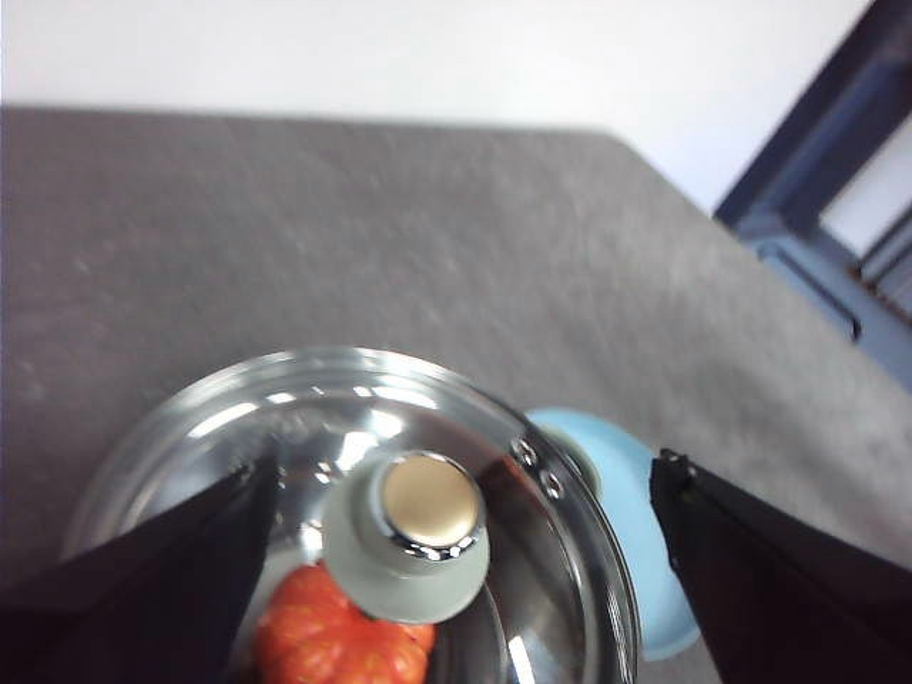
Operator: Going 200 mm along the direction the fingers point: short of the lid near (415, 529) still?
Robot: nope
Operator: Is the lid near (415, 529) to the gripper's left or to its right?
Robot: left
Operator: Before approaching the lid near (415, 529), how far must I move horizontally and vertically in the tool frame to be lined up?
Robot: 20 mm to the left, 74 mm down
